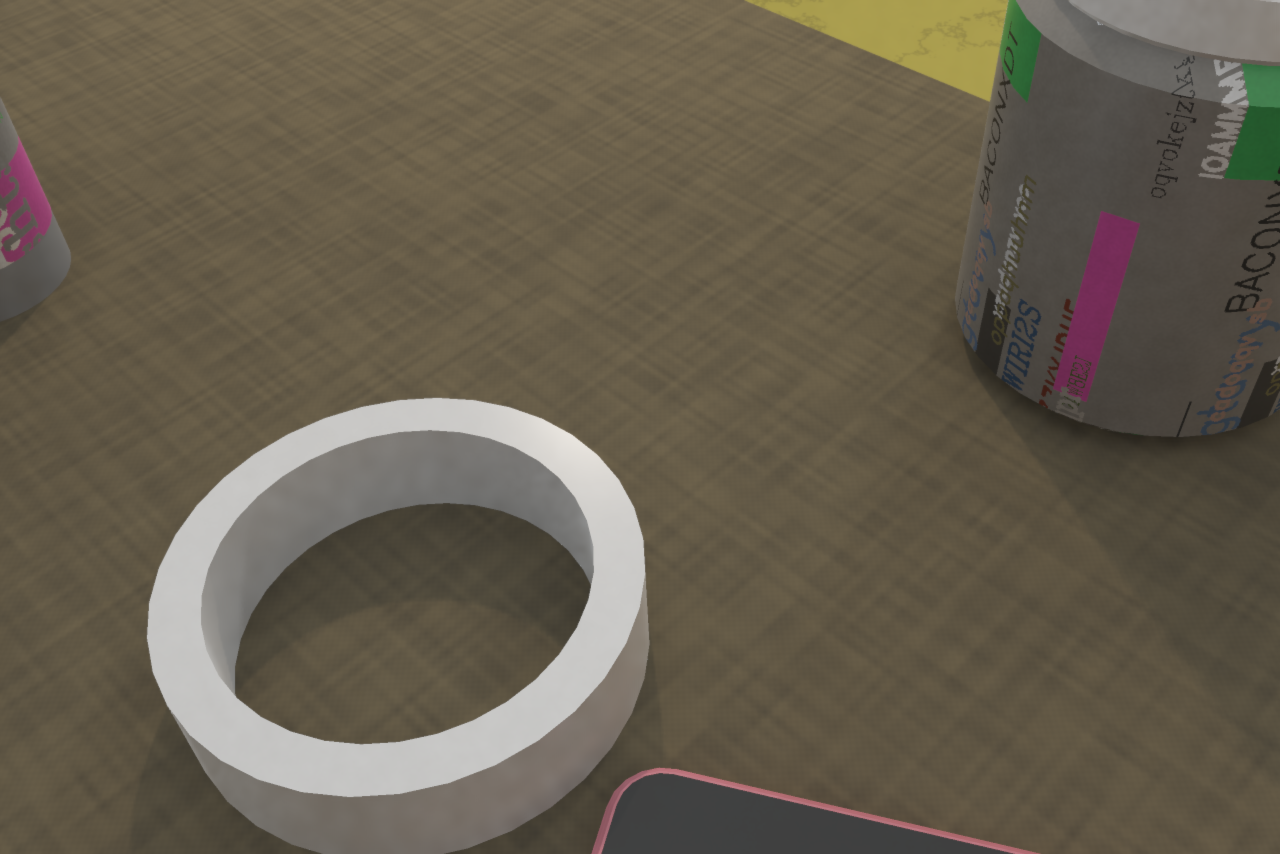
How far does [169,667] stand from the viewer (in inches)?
9.10

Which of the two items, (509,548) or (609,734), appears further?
(509,548)

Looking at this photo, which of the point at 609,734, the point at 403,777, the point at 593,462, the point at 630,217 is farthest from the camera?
the point at 630,217

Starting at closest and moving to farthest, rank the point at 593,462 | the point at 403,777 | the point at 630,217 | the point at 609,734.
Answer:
the point at 403,777 < the point at 609,734 < the point at 593,462 < the point at 630,217

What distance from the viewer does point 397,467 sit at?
279 millimetres

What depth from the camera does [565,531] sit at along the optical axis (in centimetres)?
27.3

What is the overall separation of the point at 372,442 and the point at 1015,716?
0.471 feet

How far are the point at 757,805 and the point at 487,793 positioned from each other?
0.157 feet

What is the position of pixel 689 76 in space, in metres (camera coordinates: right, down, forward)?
(0.016, -0.116, 0.415)

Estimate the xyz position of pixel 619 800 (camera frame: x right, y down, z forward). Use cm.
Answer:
(-0.4, 6.7, 22.6)

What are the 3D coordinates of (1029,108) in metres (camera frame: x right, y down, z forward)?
(0.080, -0.065, 0.258)

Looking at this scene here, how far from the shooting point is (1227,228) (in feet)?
0.803

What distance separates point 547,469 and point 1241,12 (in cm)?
15.4

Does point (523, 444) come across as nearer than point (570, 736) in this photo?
No

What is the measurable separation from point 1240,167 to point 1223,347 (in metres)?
0.046

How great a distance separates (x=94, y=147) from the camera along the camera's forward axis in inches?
15.72

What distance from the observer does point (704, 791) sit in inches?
8.93

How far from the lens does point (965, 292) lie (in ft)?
1.012

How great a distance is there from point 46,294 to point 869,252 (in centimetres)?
22.7

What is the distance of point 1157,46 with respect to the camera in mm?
232

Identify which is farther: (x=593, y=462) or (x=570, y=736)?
(x=593, y=462)

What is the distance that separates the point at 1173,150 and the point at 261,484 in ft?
0.630

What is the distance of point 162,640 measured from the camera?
0.235m
